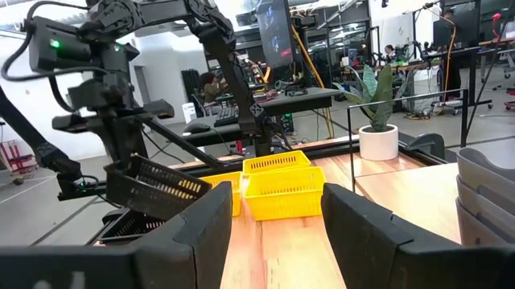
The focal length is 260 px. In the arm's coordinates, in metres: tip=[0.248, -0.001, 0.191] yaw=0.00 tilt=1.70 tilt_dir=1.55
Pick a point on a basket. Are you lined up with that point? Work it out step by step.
Basket: at (283, 195)
Going straight down, the gripper lands: below the image
Gap right in the image: about 0.012 m
Gap up in the image: about 0.321 m
Image right, in the arm's axes = (cos(yaw), sin(yaw)) = (cos(0.00), sin(0.00)) = (1.000, 0.000)
Image up, in the arm's axes = (-sin(yaw), cos(yaw)) = (0.000, 1.000)
Move = gap right * image right + gap up * image up = 0.012 * (1.000, 0.000) + 0.321 * (0.000, 1.000) = (0.012, 0.321) m
Target = tip + move = (0.248, -0.001) + (0.012, 0.321) = (0.260, 0.320) m
Length of the move = sqrt(0.012^2 + 0.321^2) = 0.321 m
Lined up (within 0.02 m)? 0.321 >= 0.02, so no
